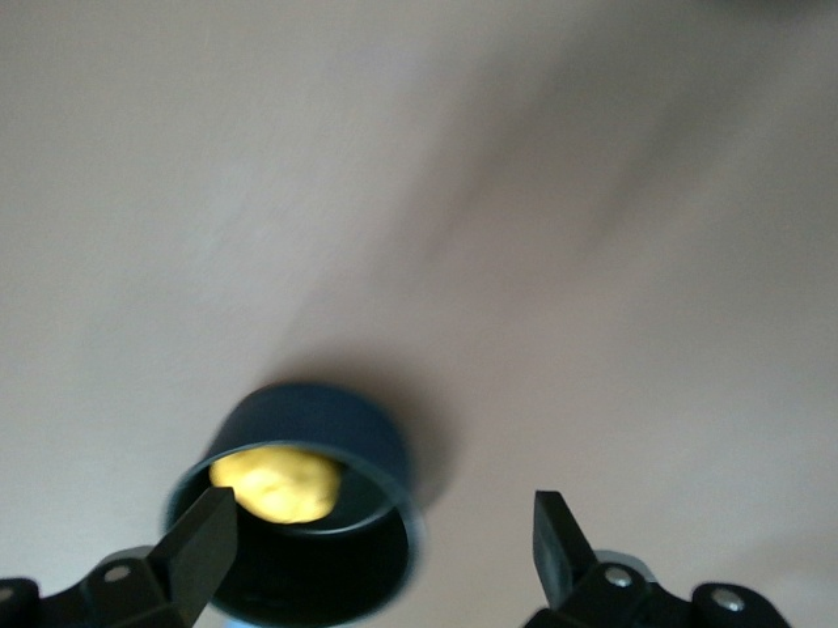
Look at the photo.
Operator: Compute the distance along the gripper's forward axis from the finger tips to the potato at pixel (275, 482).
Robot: 17.5cm ahead.
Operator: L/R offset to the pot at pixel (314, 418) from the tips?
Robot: Probably 5.8cm left.
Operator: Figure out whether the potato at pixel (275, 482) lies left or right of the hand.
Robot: From what I can see, left.
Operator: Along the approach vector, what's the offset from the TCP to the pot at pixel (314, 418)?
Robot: Estimated 16.9cm.
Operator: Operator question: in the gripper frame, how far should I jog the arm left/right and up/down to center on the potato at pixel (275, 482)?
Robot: Go 8.8cm left and 7.4cm down.
